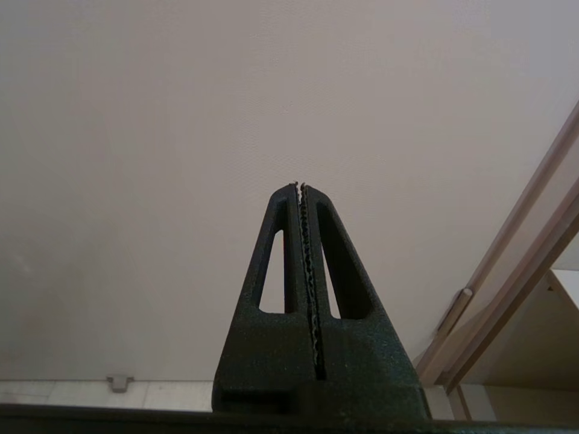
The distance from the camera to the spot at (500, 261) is 60 centimetres.
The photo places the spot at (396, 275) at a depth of 63 centimetres.
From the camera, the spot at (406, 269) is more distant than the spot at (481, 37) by 22 centimetres.
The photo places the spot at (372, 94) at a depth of 43 centimetres.
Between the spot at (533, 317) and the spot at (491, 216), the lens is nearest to the spot at (491, 216).
